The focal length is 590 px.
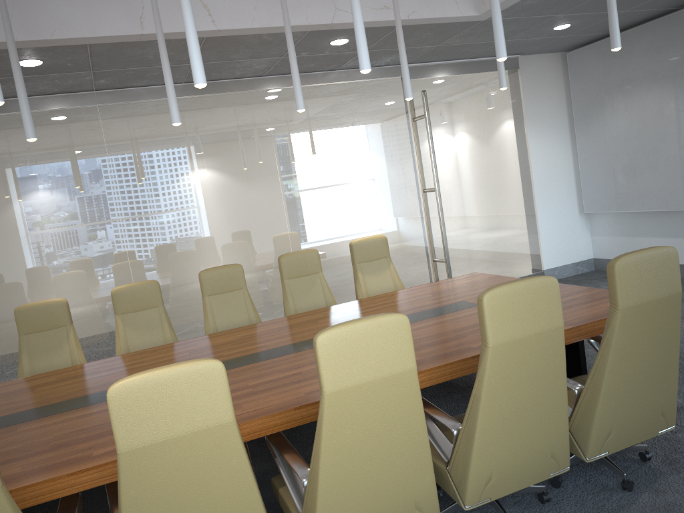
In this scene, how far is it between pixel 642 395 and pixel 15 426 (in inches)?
140

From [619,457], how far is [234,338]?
9.57 feet

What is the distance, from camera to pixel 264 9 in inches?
210

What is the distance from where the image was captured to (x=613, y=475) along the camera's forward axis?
3.58m

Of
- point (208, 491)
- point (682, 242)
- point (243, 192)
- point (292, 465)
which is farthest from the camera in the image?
point (682, 242)

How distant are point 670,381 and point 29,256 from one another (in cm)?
637

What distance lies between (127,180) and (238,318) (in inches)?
99.2

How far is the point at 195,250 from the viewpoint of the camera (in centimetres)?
733

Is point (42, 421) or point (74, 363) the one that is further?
point (74, 363)

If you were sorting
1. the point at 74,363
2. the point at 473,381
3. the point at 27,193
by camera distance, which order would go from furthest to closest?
the point at 27,193, the point at 473,381, the point at 74,363

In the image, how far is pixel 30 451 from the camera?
9.88 feet

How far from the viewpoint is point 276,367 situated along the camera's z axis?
3815 millimetres

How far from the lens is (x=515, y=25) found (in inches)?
271

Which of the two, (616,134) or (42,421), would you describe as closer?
(42,421)

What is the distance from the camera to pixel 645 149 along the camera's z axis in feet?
26.5

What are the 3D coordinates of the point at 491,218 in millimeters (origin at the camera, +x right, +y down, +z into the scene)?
(2256, -568, 8912)

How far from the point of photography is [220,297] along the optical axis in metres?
5.70

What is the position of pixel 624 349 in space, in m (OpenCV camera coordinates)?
(1.47, 0.48, 3.07)

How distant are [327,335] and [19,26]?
13.0 ft

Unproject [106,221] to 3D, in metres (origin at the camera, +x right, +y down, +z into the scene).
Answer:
(-2.76, -0.41, 6.95)

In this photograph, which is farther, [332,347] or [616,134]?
[616,134]

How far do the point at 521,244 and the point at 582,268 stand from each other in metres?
1.25

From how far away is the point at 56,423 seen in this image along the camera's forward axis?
3381mm
